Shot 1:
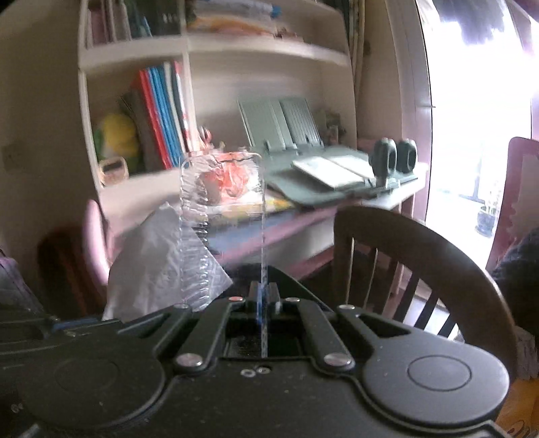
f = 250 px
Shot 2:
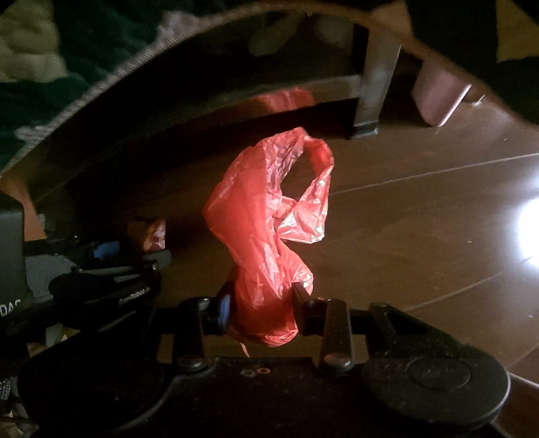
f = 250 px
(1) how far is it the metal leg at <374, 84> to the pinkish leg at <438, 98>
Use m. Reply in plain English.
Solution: As the crow flies, the metal leg at <374, 84> to the pinkish leg at <438, 98> is 0.095 meters.
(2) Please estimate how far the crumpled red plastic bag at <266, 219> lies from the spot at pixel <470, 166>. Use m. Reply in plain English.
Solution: Taking depth into account, the crumpled red plastic bag at <266, 219> and the spot at pixel <470, 166> are 0.286 meters apart.
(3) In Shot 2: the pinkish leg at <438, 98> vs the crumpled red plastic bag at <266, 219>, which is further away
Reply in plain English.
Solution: Of the pinkish leg at <438, 98> and the crumpled red plastic bag at <266, 219>, the one sitting further away is the pinkish leg.
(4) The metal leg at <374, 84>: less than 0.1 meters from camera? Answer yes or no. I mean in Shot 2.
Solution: no
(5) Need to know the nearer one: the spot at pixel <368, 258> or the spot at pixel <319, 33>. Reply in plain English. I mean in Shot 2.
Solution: Of the spot at pixel <368, 258> and the spot at pixel <319, 33>, the lower depth value goes to the spot at pixel <319, 33>.
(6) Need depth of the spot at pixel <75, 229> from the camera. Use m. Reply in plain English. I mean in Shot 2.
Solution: Along the camera's viewing axis, the spot at pixel <75, 229> is 0.306 meters out.
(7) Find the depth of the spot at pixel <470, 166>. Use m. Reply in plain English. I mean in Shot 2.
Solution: The depth at the spot at pixel <470, 166> is 0.230 meters.
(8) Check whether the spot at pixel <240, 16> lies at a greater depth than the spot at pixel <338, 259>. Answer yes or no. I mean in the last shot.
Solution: no
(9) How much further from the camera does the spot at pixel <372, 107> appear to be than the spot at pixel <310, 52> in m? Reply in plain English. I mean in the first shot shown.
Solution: Taking the spot at pixel <310, 52> as the reference, the spot at pixel <372, 107> is farther away by 0.218 meters.
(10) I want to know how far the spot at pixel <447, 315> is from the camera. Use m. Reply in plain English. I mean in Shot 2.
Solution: The depth of the spot at pixel <447, 315> is 0.212 meters.
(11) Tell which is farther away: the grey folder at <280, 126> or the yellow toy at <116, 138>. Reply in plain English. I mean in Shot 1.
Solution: Between the grey folder at <280, 126> and the yellow toy at <116, 138>, the one lying at greater depth is the grey folder.
